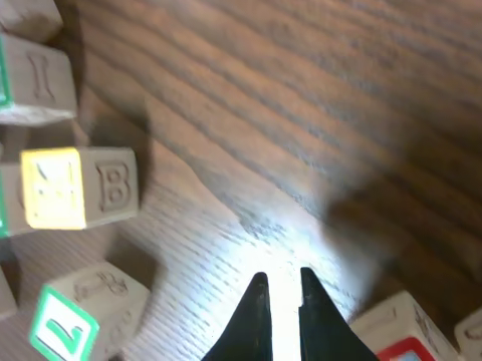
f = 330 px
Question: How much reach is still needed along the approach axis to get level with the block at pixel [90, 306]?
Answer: 0.023 m from the fingertips.

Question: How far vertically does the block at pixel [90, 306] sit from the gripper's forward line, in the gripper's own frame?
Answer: It's 0.027 m down.

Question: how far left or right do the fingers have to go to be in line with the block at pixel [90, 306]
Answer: Around 0.072 m to the left.

